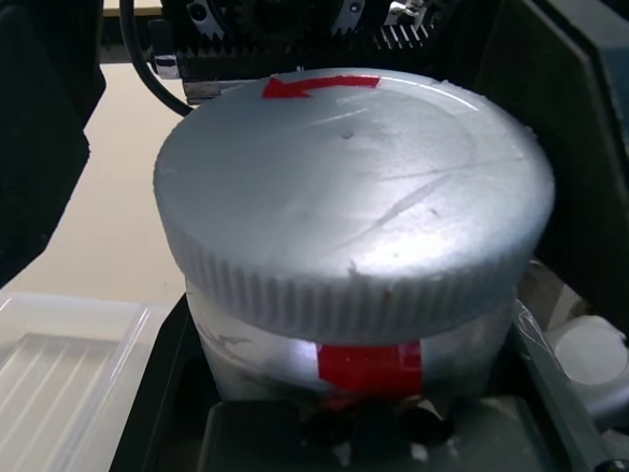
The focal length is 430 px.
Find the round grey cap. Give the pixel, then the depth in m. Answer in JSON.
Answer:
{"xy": [358, 199], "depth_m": 0.057}

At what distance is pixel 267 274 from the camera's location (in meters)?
0.05

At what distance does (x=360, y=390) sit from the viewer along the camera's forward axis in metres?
0.06

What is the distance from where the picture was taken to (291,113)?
7.0 cm

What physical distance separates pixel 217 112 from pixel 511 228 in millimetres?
50

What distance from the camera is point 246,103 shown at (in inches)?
2.90

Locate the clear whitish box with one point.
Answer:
(47,372)

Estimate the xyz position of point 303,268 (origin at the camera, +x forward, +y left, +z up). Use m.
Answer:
(0.051, 0.001, -0.004)

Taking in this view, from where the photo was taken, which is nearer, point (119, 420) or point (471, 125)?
point (471, 125)

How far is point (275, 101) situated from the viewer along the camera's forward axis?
0.241ft

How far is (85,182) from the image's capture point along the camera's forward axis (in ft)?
1.23

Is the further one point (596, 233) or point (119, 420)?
point (119, 420)

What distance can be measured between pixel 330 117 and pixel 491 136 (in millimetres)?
25

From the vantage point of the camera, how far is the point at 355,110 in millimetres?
70

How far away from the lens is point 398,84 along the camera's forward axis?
0.250ft

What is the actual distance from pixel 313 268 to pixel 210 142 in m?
0.03

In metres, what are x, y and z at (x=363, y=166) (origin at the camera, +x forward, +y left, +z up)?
(0.061, -0.007, 0.010)

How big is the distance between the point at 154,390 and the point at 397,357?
4.7 centimetres
